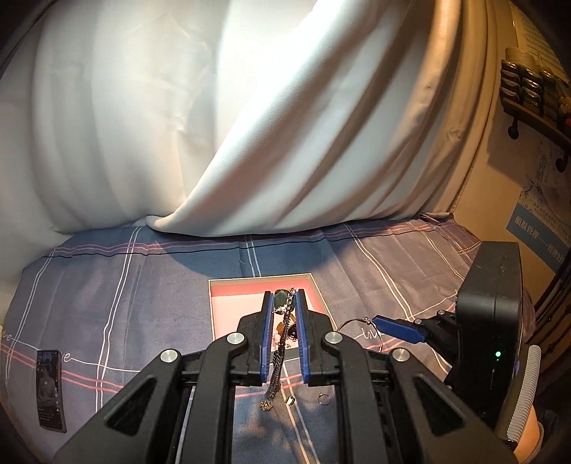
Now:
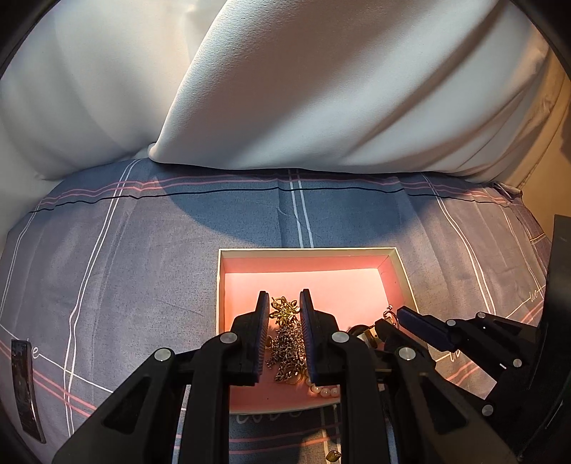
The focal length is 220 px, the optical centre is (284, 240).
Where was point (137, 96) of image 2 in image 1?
[147, 185]
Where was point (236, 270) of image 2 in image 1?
[220, 294]
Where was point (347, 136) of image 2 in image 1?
[273, 213]
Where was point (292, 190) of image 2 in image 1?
[247, 248]
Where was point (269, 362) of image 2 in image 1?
hidden
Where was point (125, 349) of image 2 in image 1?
[151, 343]
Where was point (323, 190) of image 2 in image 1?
[267, 246]
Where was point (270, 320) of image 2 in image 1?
hidden
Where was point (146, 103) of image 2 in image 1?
[152, 190]
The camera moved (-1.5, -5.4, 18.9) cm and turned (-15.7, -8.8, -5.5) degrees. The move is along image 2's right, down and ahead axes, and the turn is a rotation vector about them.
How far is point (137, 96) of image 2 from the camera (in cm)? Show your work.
In image 1: (147, 185)
Lens distortion: too large to triangulate
Depth ≈ 20.7 cm
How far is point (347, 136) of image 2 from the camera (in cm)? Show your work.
In image 1: (273, 213)
Lens distortion: too large to triangulate
Depth ≈ 21.5 cm
